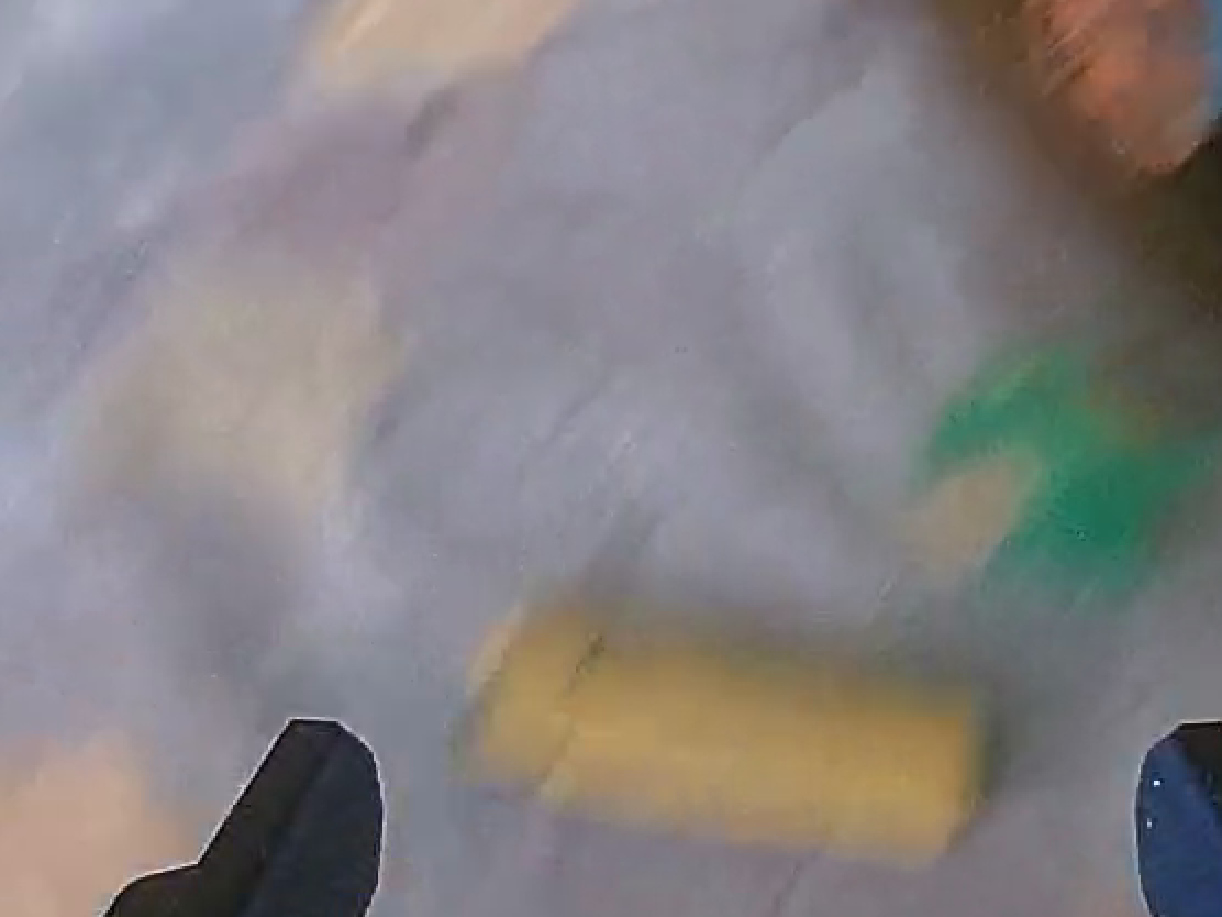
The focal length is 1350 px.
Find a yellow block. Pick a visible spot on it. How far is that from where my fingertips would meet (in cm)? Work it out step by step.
Where the fingertips would meet: pixel (747, 747), depth ≈ 13.1 cm
Yellow block: pixel (596, 713), depth ≈ 19.7 cm
Forward = object depth - fingertip depth = 19.7 - 13.1 = 6.6 cm
Right of the fingertips ≈ -2.3 cm
Down from the fingertips ≈ 1.3 cm
Distance = √(forward² + right² + down²) = √(6.6² + (-2.3)² + 1.3²) = 7.1 cm
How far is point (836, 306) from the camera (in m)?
0.25
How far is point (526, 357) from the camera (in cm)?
23.1
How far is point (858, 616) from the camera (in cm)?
22.9
